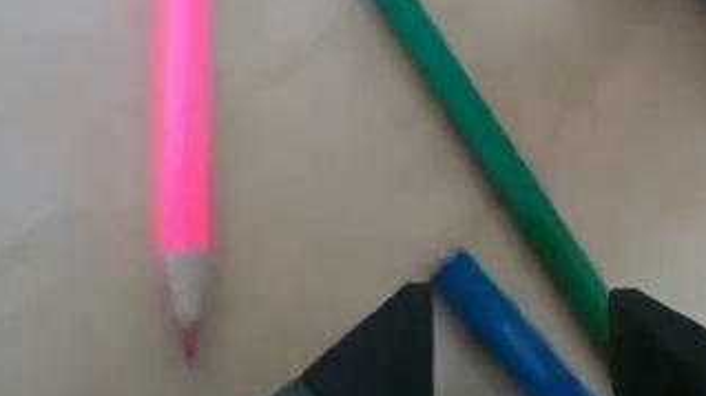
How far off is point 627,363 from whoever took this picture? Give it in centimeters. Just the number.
9.1
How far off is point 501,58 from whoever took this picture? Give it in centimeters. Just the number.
15.2
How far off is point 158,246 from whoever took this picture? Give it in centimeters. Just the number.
10.6
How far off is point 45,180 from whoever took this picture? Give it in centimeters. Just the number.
10.5
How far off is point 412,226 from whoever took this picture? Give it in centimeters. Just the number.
12.3
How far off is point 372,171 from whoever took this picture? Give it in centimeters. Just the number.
12.6
